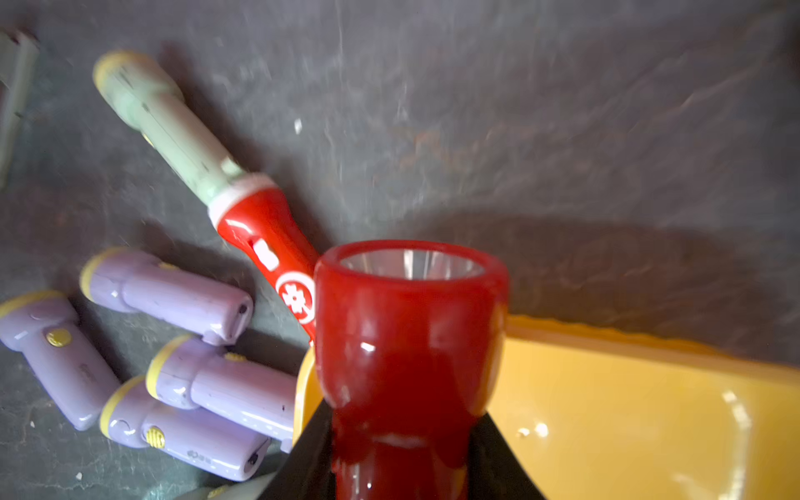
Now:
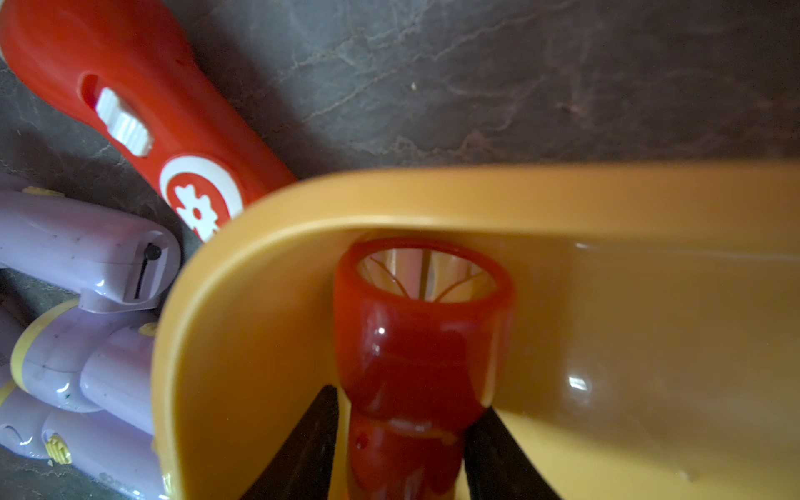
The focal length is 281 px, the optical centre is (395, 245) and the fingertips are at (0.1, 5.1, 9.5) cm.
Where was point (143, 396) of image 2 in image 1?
[237, 394]
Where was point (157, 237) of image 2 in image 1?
[246, 300]
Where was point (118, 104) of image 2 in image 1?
[266, 248]
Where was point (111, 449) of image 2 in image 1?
[198, 434]
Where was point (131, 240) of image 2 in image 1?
[237, 303]
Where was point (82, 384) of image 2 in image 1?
[192, 389]
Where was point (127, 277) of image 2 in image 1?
[231, 324]
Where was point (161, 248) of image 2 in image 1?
[247, 307]
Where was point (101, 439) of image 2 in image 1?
[190, 428]
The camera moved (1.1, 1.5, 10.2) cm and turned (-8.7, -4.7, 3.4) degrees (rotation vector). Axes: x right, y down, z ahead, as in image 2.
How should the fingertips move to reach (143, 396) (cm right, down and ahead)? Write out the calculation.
In image 1: (237, 394)
Lens distortion: small
Corrected for the turn = (237, 394) rotated by (8.7, 4.7, -3.4) degrees = (282, 346)
Disparity in x = 282 − 143 = 139 px
Pixels from centre = 282 − 395 = -113 px
Depth = (focal length × move right − pixels from centre × move ahead) ÷ disparity = (281 × 1.1 − (-113) × 10.2) ÷ 139 = (309.1 − (-1152.6)) ÷ 139 = 1461.7 ÷ 139 = 10.5 cm
Right of the camera ≈ -9.4 cm
Down from the camera ≈ 5.3 cm
Offset = (right, down, depth) − fingertips = (-9.4, 5.3, 10.5) − (0.1, 5.1, 9.5) = (-9.5, 0.2, 1.0) cm
Between the fingers? no
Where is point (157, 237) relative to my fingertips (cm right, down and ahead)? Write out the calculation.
In image 1: (246, 300)
Lens distortion: small
Corrected for the turn = (246, 300) rotated by (8.7, 4.7, -3.4) degrees = (279, 263)
Disparity in x = 279 − 157 = 122 px
Pixels from centre = 279 − 395 = -116 px
Depth = (focal length × move right − pixels from centre × move ahead) ÷ disparity = (281 × 1.1 − (-116) × 10.2) ÷ 122 = (309.1 − (-1183.2)) ÷ 122 = 1492.3 ÷ 122 = 12.2 cm
Right of the camera = (x − centre x) × depth ÷ focal length = (157 − 395) × 12.2 ÷ 281 = -10.3 cm
Down from the camera = (y − centre y) × depth ÷ focal length = (237 − 245) × 12.2 ÷ 281 = -0.3 cm
Offset = (right, down, depth) − fingertips = (-10.3, -0.3, 12.2) − (0.1, 5.1, 9.5) = (-10.4, -5.4, 2.7) cm
Between the fingers? no
